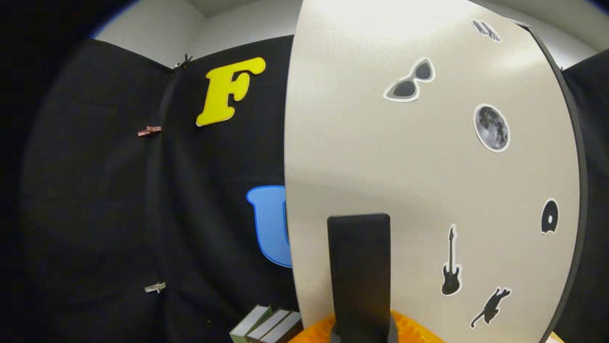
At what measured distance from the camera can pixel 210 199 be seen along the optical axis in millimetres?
800

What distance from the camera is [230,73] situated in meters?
0.816

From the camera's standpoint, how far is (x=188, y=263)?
2.766ft

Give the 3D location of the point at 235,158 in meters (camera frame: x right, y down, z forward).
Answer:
(-0.229, -0.057, 0.768)

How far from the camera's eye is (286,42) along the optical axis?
0.791 meters

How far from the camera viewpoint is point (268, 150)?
2.433 ft

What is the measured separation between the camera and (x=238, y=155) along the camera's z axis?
76.6 cm

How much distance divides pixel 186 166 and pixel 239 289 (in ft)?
1.760

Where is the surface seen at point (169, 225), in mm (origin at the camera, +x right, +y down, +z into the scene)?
(-583, 217, 864)

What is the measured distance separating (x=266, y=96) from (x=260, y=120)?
0.334 feet

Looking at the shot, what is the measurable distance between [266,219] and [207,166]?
0.322 metres

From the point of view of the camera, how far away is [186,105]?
0.853 meters

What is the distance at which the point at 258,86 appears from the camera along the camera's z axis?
77.9 cm

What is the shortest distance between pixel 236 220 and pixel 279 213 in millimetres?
169
